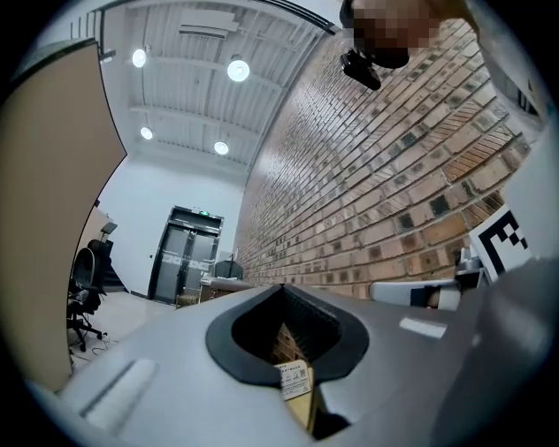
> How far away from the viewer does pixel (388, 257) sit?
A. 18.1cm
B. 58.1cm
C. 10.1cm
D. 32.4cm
D. 32.4cm
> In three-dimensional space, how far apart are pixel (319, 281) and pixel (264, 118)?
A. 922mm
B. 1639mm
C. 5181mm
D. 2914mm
C. 5181mm
